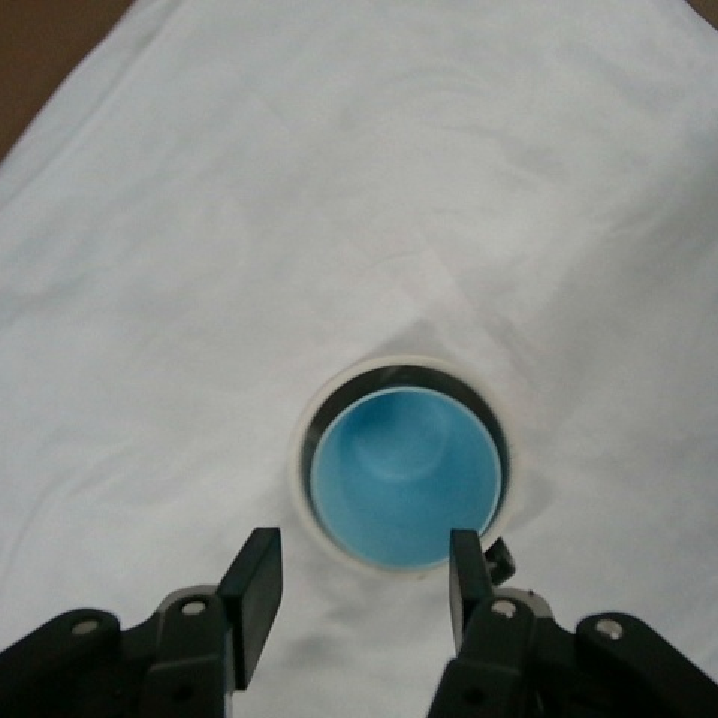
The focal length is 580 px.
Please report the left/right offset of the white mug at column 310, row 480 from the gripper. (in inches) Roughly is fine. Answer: 1 in to the left
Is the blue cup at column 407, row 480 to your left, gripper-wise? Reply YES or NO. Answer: NO
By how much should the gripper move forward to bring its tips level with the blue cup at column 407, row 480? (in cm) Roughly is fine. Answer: about 13 cm
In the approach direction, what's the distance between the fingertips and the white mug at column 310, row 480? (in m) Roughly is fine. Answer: about 0.07 m
